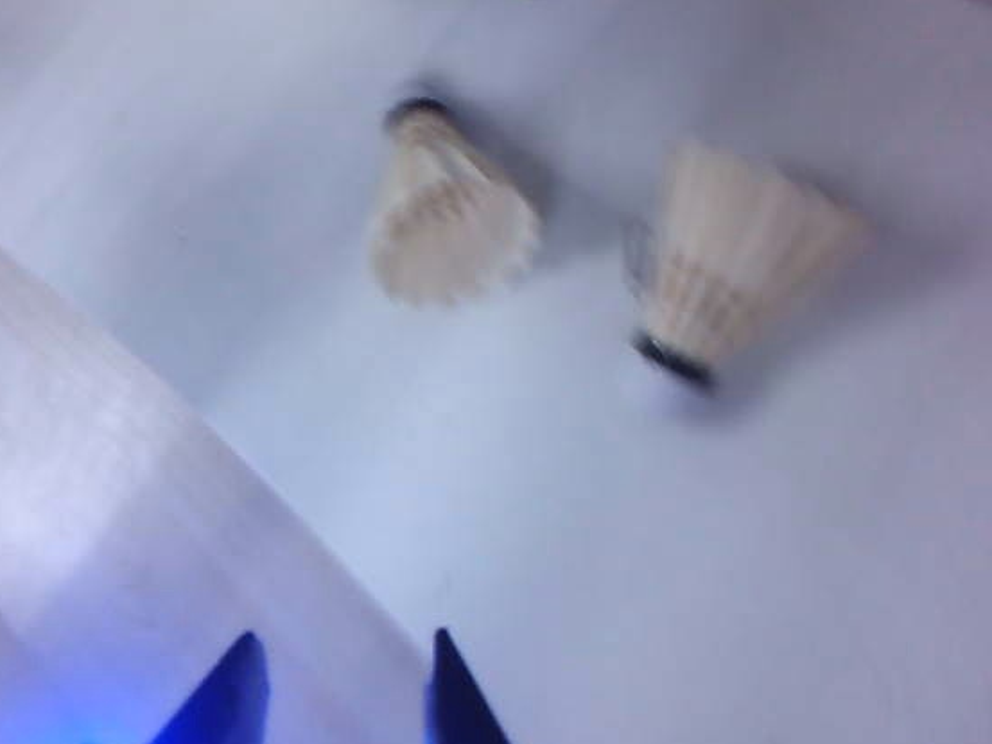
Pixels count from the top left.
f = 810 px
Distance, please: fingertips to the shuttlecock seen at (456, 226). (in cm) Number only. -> 23.9
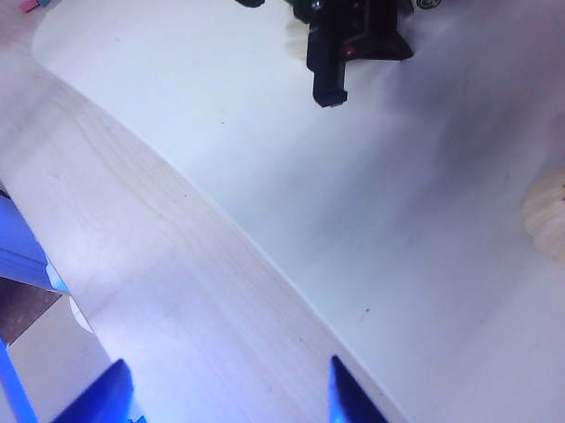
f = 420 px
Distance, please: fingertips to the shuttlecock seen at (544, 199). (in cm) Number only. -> 22.8
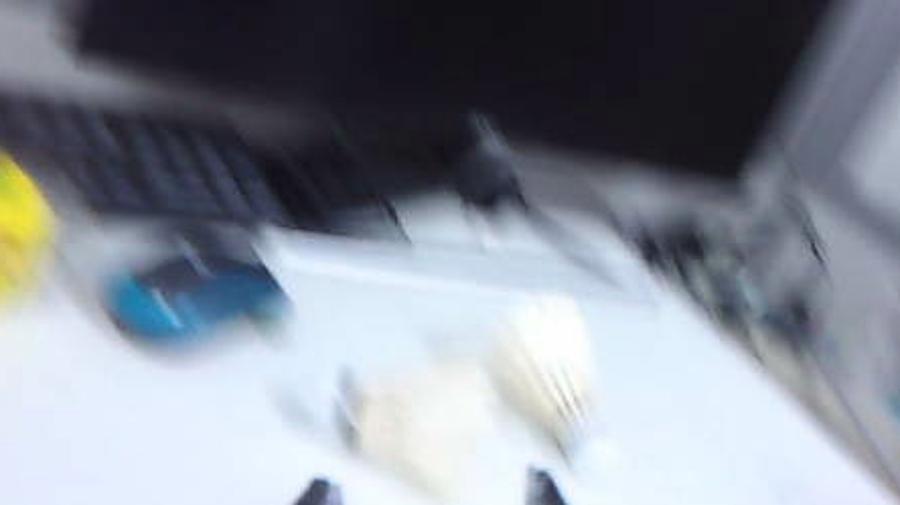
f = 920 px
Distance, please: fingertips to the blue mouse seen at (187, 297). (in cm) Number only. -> 37.1
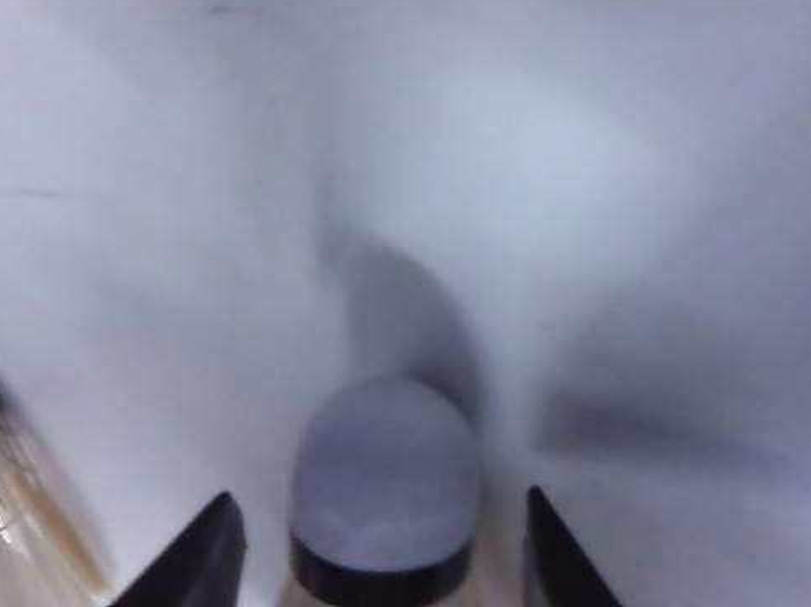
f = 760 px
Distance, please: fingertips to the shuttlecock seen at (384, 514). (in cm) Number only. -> 0.2
